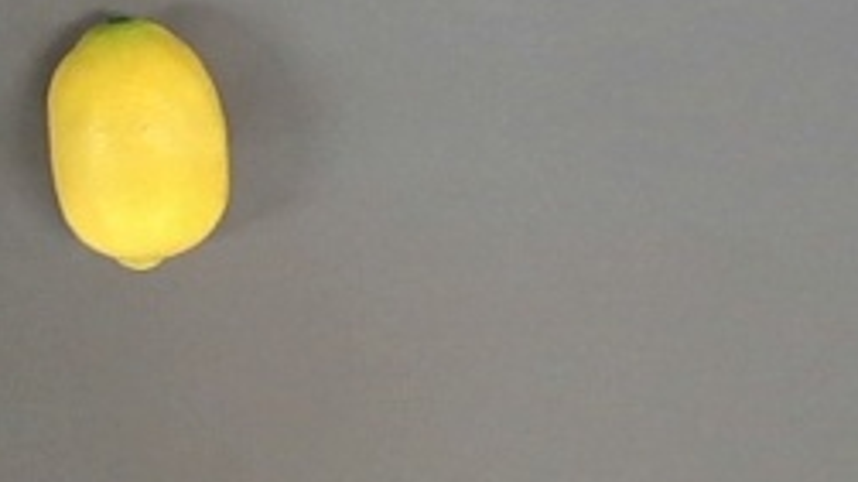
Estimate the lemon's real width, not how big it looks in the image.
6.0 cm.
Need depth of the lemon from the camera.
44.8 cm.
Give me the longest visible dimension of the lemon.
8.8 cm.
